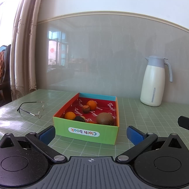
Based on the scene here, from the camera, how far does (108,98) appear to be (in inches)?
17.94

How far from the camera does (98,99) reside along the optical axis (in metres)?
0.465

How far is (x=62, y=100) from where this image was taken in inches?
20.67

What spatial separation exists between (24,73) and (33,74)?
7.6 cm

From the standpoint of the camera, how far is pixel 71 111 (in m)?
0.400

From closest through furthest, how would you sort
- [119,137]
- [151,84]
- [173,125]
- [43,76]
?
[119,137]
[173,125]
[151,84]
[43,76]

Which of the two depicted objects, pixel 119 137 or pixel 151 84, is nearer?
pixel 119 137

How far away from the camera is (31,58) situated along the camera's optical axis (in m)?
0.643

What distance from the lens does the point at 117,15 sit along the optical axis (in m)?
0.540

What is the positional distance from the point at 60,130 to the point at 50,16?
2.700ft

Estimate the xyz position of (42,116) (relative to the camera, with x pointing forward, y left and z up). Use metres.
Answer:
(0.354, 0.187, -0.079)

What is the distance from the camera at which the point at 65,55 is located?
0.671 m

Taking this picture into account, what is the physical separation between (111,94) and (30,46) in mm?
657

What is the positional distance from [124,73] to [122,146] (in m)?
0.477

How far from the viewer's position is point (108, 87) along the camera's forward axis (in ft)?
2.203

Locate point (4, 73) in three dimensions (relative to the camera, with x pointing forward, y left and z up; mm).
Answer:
(637, 714, 183)

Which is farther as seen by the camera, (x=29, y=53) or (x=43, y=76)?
(x=43, y=76)
